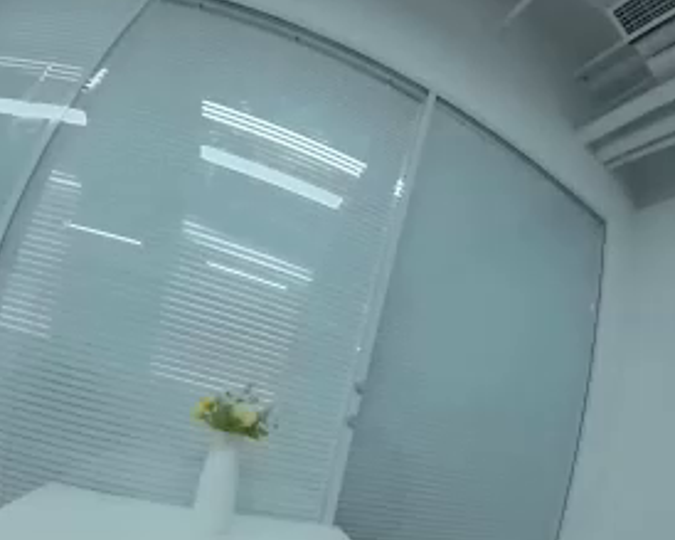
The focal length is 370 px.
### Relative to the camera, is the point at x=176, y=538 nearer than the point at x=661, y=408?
yes

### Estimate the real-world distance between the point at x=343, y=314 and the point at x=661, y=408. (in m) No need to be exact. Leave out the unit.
1.38

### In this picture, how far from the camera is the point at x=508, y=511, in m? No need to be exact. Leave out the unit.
1.06

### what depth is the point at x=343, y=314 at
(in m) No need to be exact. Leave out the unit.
1.10

